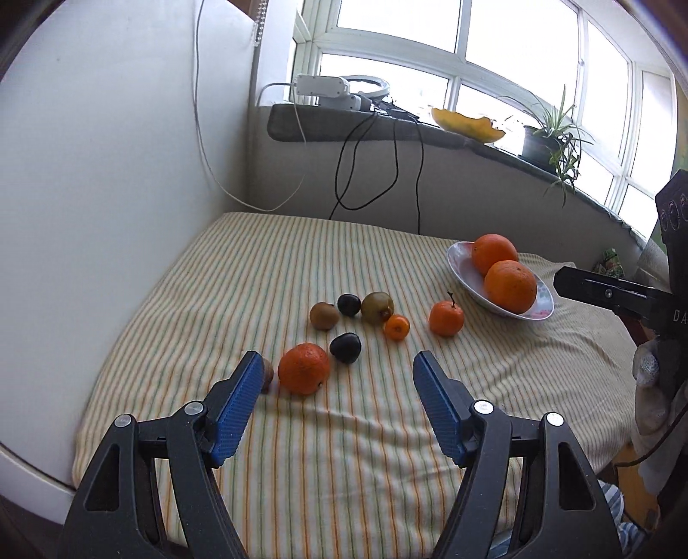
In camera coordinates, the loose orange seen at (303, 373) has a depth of 175 millimetres.
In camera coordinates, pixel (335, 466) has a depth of 143 millimetres.
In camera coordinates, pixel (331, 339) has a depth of 236 millimetres.
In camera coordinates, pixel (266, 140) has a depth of 481 millimetres.
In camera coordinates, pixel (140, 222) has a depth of 216 millimetres.
